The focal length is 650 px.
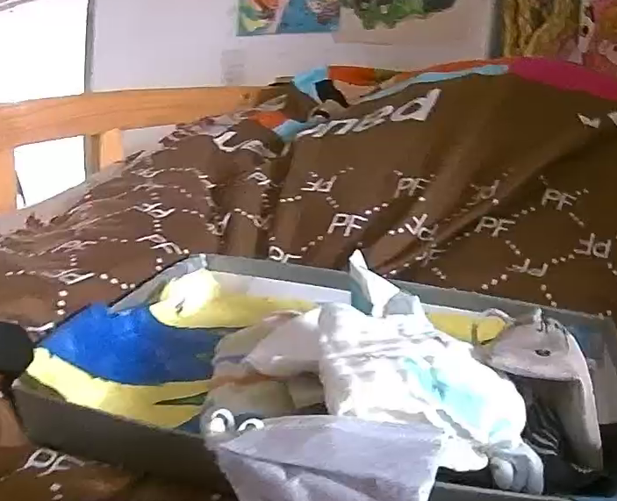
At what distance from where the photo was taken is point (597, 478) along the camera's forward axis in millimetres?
281

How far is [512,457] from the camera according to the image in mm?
295

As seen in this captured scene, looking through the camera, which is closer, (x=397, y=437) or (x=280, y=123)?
(x=397, y=437)

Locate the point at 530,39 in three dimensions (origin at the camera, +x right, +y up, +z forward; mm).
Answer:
(389, 404, 1116)

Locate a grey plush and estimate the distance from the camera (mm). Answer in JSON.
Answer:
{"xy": [541, 354], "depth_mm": 326}

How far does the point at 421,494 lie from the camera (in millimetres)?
223

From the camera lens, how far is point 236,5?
4.601 feet

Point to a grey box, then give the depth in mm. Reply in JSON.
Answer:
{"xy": [102, 420], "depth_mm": 331}

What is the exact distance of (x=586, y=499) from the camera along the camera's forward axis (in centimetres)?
25.3

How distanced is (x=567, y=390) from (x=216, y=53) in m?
1.301

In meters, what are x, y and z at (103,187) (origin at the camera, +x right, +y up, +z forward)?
(-0.234, 0.076, 0.712)

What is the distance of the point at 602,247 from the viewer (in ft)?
1.868

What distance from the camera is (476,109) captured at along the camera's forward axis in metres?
0.739

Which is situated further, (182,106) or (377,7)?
(377,7)

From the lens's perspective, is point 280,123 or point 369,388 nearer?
point 369,388

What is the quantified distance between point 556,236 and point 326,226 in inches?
8.88

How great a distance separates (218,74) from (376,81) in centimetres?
45.2

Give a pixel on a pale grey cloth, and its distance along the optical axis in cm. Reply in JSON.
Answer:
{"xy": [340, 496], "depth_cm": 23.6}

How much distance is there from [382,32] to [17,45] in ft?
3.911

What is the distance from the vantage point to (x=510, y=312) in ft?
1.645
